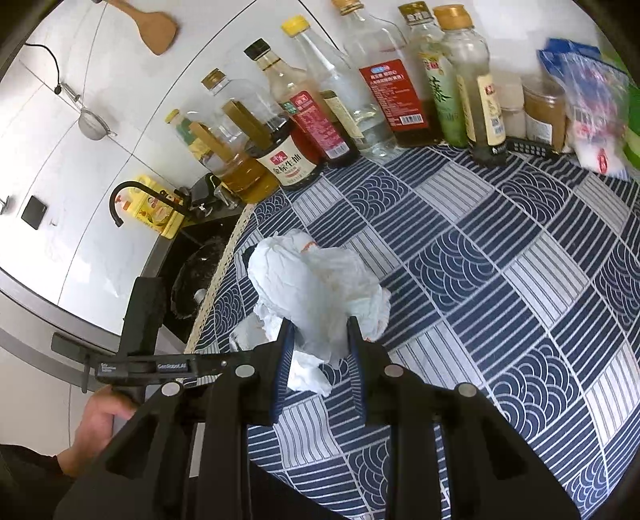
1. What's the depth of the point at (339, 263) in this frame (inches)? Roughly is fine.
~6 inches.
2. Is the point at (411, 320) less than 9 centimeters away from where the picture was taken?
No.
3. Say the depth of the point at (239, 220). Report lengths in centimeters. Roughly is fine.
~50 centimeters.
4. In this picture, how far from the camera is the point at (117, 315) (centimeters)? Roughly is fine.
~65 centimeters.
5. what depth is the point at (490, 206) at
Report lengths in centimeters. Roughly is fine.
~22 centimeters.
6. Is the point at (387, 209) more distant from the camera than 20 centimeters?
Yes.
